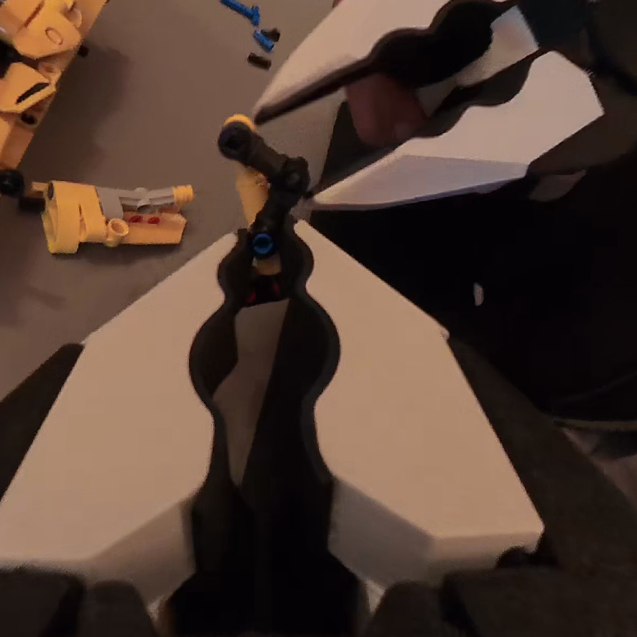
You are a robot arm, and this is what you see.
Operator: How far does the spot at pixel (357, 300) lie from the point of view of this shot?
Robot: 0.105 m
Operator: Pick the nearer of the spot at pixel (295, 480) and the spot at pixel (617, 253).
Robot: the spot at pixel (295, 480)
Operator: Check if the spot at pixel (21, 549) is closer to camera than the spot at pixel (574, 421). Answer yes or no.
Robot: yes
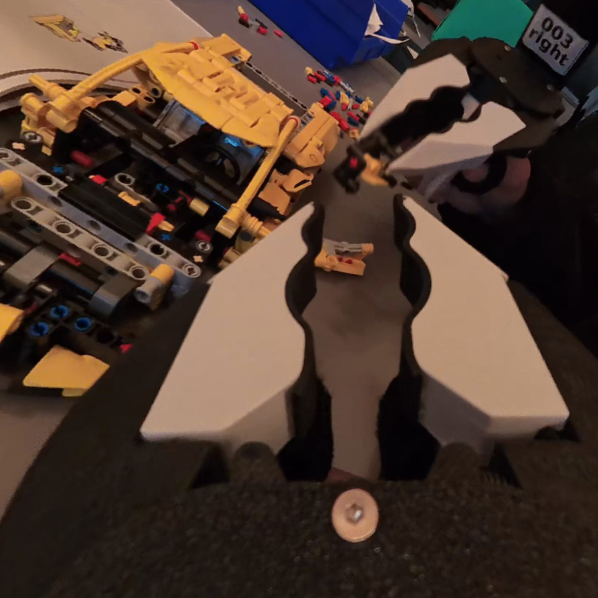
Operator: How far does the spot at pixel (350, 41) lie from the point of view of this shot?
Robot: 0.444 m
Operator: Pick the nearer of the spot at pixel (384, 92) and the spot at pixel (242, 33).
Robot: the spot at pixel (242, 33)
Operator: Check if the spot at pixel (577, 266) is closer to camera than the spot at pixel (251, 384). Answer yes or no.
Robot: no
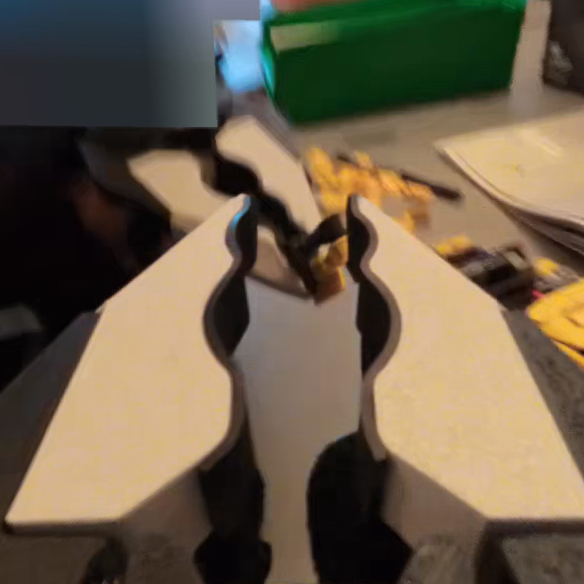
Operator: How far does the spot at pixel (390, 466) lie from the point of view of this shot?
Robot: 0.071 m
Operator: Pick the nearer of the spot at pixel (497, 472) and the spot at pixel (462, 149).
Robot: the spot at pixel (497, 472)
Operator: Check if the spot at pixel (331, 495) is closer to camera than the spot at pixel (422, 435). Answer yes or no.
Robot: no
